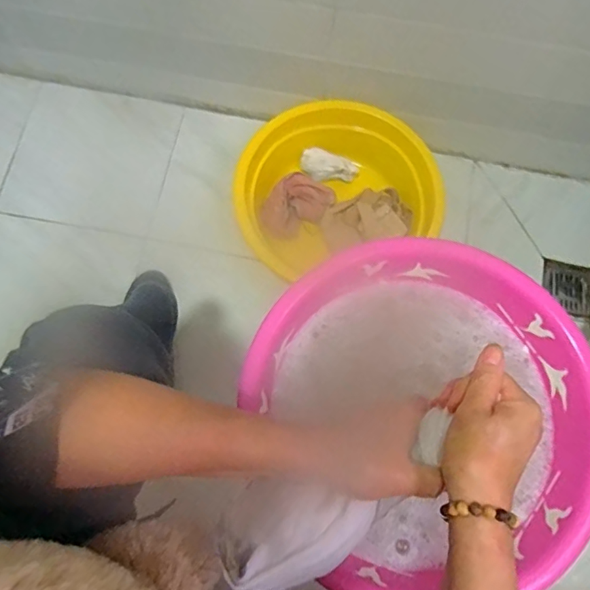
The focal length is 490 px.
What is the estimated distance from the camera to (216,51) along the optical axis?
93.8cm

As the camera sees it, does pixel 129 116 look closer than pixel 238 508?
No

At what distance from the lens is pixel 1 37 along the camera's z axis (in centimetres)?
91.3

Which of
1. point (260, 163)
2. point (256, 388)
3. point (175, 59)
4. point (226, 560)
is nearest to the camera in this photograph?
point (226, 560)

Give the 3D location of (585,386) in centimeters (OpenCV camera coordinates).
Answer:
(29.4, 9.3, 49.8)

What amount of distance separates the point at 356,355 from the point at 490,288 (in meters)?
0.170

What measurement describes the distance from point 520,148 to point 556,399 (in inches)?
24.20

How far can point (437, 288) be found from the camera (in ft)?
1.903

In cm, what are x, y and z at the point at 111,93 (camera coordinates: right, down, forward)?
(-38.4, -42.3, 102.9)

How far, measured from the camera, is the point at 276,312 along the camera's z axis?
509 mm

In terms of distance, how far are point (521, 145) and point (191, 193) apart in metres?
0.659

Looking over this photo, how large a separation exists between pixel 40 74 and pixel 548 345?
1.022 meters

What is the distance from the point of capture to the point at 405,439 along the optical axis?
1.209 ft

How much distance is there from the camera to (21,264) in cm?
90.8

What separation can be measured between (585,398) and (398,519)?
22.6 centimetres

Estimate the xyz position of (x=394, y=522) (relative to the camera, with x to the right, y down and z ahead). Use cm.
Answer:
(10.2, 23.3, 50.2)

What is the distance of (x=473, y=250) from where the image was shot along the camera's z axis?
21.29 inches

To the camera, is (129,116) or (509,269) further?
(129,116)

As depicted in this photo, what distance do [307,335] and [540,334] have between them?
0.826 feet

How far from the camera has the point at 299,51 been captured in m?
0.845

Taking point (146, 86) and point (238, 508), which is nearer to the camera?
point (238, 508)

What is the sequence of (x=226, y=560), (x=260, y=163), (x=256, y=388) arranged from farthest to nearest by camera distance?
(x=260, y=163), (x=256, y=388), (x=226, y=560)

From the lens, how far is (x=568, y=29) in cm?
72.8
